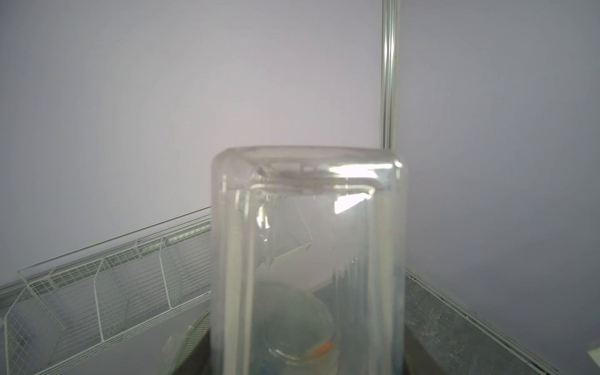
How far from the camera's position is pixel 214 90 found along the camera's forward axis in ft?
1.660

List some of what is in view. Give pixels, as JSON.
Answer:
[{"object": "square-shouldered clear bottle", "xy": [308, 243]}]

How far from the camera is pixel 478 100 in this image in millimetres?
552

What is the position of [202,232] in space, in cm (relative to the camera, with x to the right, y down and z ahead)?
(-27.1, 11.9, 56.5)

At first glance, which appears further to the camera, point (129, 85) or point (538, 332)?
point (538, 332)

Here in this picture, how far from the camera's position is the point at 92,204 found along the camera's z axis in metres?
0.448

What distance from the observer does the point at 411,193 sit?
0.788 metres

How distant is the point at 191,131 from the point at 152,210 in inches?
7.93

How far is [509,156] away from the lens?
521 millimetres

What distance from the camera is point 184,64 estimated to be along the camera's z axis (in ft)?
1.528

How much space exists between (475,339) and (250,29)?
0.970 metres

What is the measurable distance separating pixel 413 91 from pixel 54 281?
40.51 inches

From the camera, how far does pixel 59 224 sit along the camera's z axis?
0.432 meters

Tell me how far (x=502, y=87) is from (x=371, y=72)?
356 millimetres

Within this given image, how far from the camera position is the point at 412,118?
0.726 metres

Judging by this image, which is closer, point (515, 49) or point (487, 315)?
point (515, 49)

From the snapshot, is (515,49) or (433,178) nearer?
(515,49)

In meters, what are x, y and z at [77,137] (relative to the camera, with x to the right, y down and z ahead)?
(-0.443, -0.085, 0.412)
